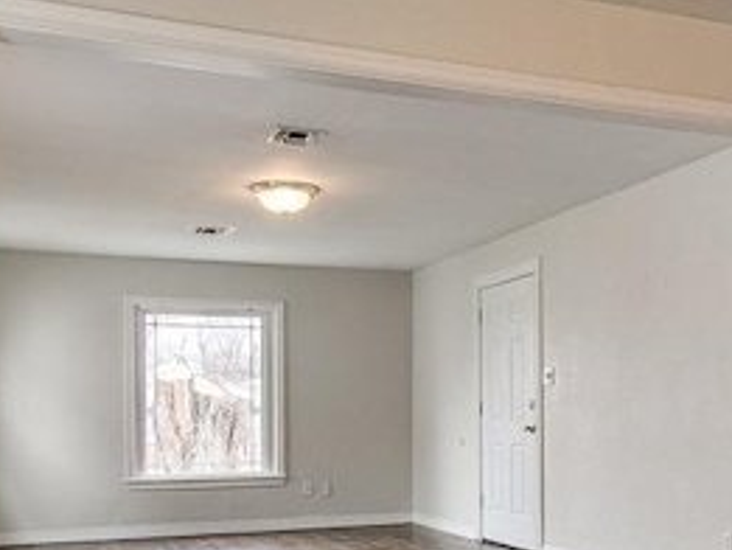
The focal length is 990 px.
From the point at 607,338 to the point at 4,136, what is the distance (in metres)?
3.66

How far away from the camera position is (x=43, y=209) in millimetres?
6892

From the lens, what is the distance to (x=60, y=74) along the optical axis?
13.8 ft

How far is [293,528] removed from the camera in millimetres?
8897

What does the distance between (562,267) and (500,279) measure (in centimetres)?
91

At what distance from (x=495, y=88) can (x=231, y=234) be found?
467 centimetres

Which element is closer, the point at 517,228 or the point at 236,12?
the point at 236,12

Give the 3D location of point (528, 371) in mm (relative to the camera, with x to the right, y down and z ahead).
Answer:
(1228, 731, 7326)

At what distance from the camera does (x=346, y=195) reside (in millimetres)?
6337

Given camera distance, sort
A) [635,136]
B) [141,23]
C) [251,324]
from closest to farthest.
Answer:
[141,23]
[635,136]
[251,324]

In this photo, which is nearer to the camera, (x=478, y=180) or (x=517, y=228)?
(x=478, y=180)

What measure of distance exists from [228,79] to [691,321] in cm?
288

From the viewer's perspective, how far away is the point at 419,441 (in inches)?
369

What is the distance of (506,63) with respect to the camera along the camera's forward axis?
3375mm

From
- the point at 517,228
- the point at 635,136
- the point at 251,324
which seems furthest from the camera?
the point at 251,324

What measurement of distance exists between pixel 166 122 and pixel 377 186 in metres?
1.62

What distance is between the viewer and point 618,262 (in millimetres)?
6242

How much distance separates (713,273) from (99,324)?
5486 millimetres

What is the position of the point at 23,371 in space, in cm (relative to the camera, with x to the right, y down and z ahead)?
(-285, 85, 863)

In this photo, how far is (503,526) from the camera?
24.9 ft

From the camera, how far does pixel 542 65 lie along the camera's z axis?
342 centimetres

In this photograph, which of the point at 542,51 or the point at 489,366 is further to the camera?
the point at 489,366

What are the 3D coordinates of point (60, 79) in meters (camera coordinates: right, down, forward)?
(-1.22, -0.76, 4.29)
